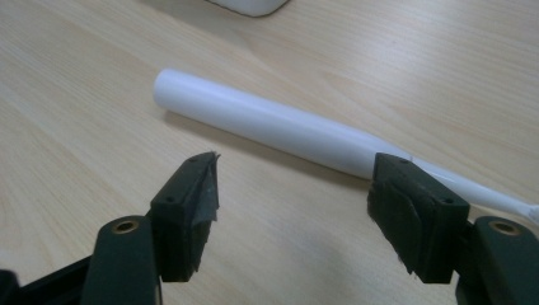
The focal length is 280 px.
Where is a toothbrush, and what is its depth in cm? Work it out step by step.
Pixel: (296, 131)
Opposite edges: (340, 171), (355, 129)
Span in the image = √((355 − 340)² + (171 − 129)²) = 45 px
Physical span ≈ 2.4 cm
Depth = focal length × physical span ÷ span in the image = 280 × 2.4 ÷ 45 = 14.9 cm
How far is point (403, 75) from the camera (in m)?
0.197
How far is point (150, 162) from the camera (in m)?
0.161
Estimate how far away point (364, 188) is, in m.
0.151
